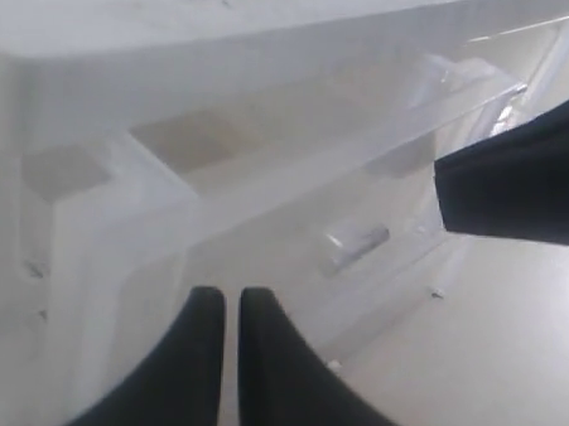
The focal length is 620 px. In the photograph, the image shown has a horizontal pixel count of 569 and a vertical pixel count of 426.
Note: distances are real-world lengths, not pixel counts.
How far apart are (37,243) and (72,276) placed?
0.014m

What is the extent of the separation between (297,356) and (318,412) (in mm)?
16

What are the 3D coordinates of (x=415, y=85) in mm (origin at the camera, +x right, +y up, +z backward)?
(53, 52, -257)

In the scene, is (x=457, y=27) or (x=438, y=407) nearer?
(x=457, y=27)

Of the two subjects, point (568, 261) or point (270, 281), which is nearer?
point (270, 281)

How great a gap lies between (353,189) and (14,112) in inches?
7.35

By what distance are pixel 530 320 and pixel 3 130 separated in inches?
17.69

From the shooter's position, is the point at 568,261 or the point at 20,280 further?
the point at 568,261

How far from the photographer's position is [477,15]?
0.224 m

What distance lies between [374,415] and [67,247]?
0.343 feet

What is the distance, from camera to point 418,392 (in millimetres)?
391

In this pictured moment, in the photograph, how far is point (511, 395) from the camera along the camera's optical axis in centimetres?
41.2

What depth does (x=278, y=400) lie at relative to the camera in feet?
0.254

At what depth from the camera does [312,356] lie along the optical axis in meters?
0.091

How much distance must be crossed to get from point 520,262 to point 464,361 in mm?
145

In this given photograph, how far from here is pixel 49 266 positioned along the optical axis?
0.161 meters

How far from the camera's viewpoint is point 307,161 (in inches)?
9.16

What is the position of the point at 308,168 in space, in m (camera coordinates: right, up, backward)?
(0.009, 0.017, -0.232)

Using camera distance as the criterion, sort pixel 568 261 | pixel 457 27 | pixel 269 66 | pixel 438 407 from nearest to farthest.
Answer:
pixel 269 66 < pixel 457 27 < pixel 438 407 < pixel 568 261

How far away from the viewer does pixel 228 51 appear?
0.129 meters

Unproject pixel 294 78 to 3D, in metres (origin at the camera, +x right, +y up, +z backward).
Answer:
(0.003, 0.034, -0.155)

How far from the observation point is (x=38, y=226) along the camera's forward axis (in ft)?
0.484

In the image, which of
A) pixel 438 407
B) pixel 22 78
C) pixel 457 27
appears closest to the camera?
pixel 22 78
